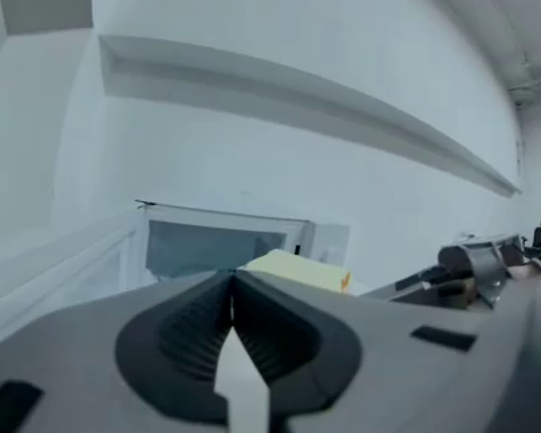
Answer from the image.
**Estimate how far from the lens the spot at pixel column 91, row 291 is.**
18.1 centimeters

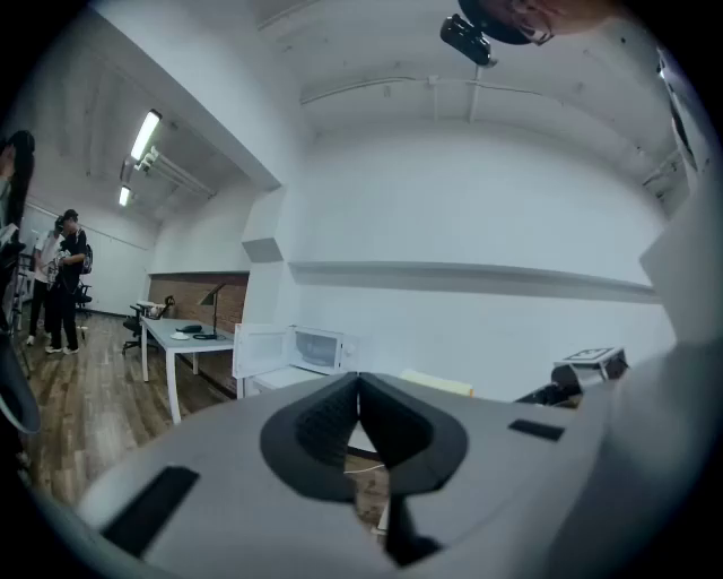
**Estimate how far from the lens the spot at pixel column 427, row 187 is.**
108.0 centimeters

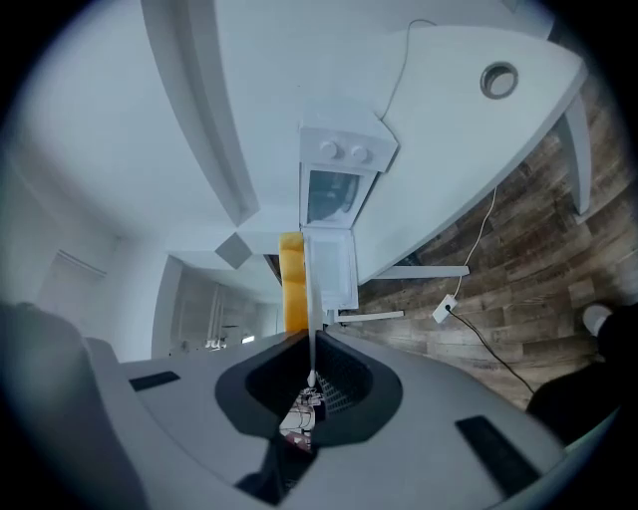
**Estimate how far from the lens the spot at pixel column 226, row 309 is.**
317.9 centimeters

